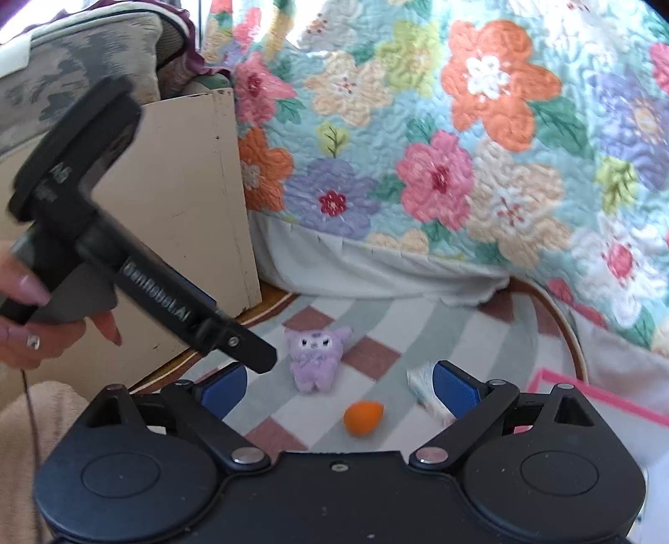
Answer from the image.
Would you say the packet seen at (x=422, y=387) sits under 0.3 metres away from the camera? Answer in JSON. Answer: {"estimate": false}
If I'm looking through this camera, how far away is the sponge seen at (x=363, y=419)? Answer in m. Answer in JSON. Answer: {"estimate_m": 0.345}
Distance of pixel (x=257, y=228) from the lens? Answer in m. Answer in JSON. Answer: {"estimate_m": 0.578}
